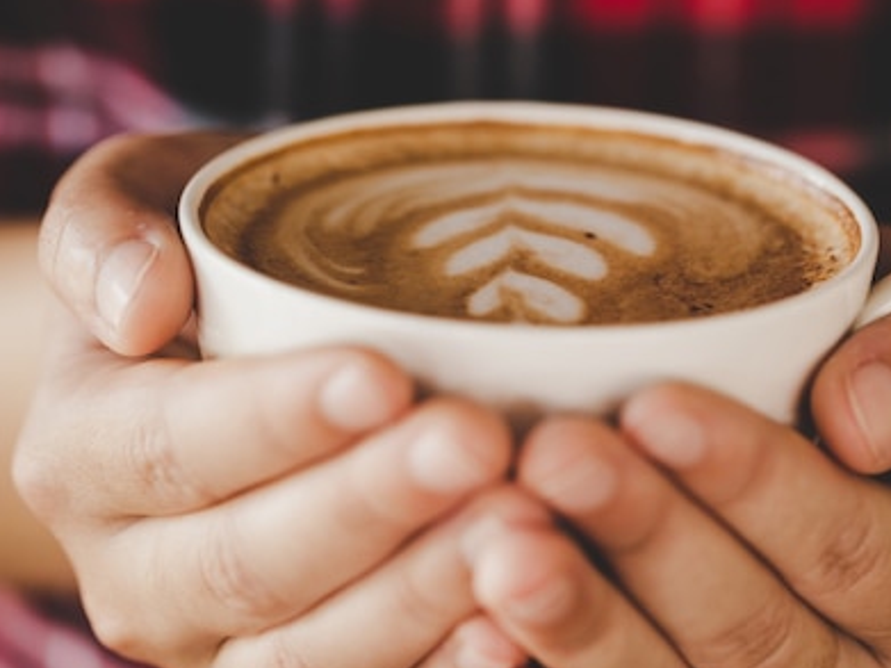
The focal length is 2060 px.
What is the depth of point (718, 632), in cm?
29.6
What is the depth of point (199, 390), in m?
0.281
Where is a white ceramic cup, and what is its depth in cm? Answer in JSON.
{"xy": [639, 349], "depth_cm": 26.5}
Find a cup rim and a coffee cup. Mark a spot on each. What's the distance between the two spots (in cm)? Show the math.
Cup rim: at (525, 115), depth ≈ 35.1 cm
Coffee cup: at (582, 265), depth ≈ 31.7 cm
Offset in the image plane ≈ 2.9 cm
Depth offset = 35.1 - 31.7 = 3.4 cm
Distance = √(offset in the image plane² + depth offset²) = √(2.9² + 3.4²) = 4.5 cm
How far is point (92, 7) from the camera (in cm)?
41.8
